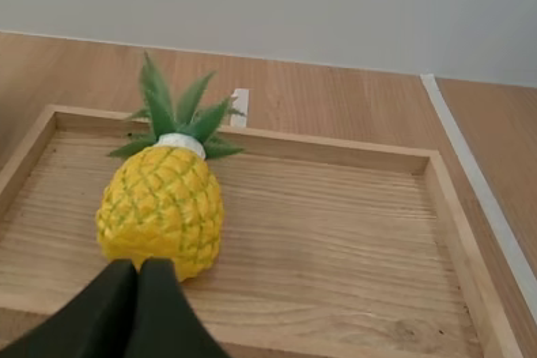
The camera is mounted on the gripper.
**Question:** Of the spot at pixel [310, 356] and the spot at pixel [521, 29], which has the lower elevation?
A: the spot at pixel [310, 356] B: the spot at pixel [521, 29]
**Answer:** A

